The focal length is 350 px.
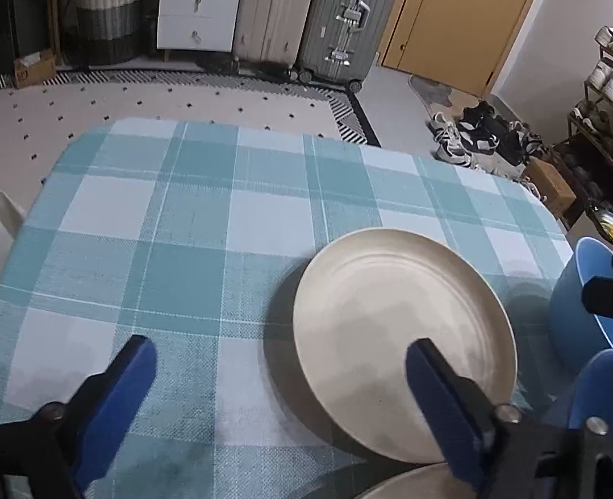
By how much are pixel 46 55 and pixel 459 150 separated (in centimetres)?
230.4

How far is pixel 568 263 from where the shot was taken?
1.098ft

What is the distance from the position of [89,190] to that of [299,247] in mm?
235

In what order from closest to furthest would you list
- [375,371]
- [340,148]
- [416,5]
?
1. [375,371]
2. [340,148]
3. [416,5]

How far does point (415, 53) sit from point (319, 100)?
1.02 m

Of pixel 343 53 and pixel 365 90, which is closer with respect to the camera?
pixel 343 53

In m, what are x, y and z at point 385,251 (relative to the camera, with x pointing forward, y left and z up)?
(0.350, -0.081, -0.002)

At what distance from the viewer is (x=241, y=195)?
368mm

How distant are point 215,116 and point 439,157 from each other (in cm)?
110.5

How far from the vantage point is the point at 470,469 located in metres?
0.07

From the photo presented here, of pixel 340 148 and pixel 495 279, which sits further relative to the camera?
pixel 340 148

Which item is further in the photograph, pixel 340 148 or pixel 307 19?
pixel 307 19

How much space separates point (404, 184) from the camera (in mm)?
460

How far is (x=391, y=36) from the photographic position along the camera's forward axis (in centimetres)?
199.9

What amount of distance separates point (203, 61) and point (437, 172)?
5.318 ft

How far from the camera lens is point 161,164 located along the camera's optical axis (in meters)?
0.37

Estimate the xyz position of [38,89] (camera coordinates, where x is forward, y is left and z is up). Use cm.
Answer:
(126.6, 136.7, 83.5)

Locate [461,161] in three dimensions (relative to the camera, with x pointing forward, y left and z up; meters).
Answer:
(1.633, -0.801, 0.446)

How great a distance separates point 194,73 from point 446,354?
1799mm

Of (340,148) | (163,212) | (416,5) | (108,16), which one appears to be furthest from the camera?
(416,5)

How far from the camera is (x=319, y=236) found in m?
0.36

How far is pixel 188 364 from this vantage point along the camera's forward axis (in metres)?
0.24

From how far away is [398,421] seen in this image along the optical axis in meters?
0.25
